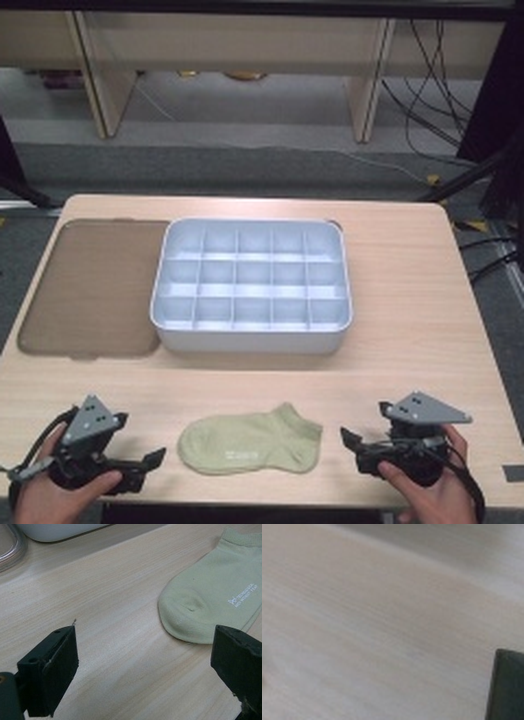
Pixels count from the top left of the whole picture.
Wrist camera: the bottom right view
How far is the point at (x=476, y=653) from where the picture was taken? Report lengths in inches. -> ~7 in
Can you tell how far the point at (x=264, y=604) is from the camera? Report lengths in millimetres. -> ~174 mm
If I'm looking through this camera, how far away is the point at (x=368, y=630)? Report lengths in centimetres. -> ~17 cm
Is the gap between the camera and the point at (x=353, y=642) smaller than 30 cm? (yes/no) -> Yes
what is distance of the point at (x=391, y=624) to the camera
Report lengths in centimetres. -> ~17 cm
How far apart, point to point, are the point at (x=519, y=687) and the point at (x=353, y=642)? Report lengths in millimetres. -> ~86 mm
